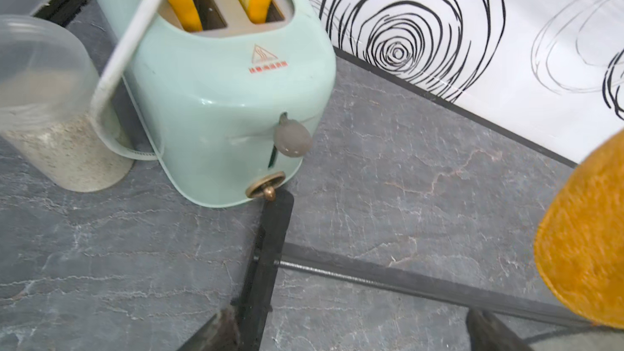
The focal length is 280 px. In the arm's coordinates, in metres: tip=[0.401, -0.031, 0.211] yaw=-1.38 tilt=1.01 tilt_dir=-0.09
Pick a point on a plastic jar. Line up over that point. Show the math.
Plastic jar: pixel (22, 74)
Going straight down, the gripper lands at: (262, 321)
Gap right in the picture ≈ -0.167 m
Gap up in the picture ≈ 0.119 m
Picture right, in the arm's axes = (cos(yaw), sin(yaw)) = (cos(-1.38), sin(-1.38)) = (0.190, -0.982)
Picture up, in the arm's axes = (-sin(yaw), cos(yaw)) = (0.982, 0.190)
Move = gap right · picture right + gap up · picture up = -0.167 · (0.190, -0.982) + 0.119 · (0.982, 0.190) = (0.085, 0.187) m
Goal = tip + move = (0.401, -0.031) + (0.085, 0.187) = (0.486, 0.156) m
Length of the move = √(0.085² + 0.187²) = 0.205 m
Lined up before moving (within 0.02 m)? 0.205 ≥ 0.02, so no
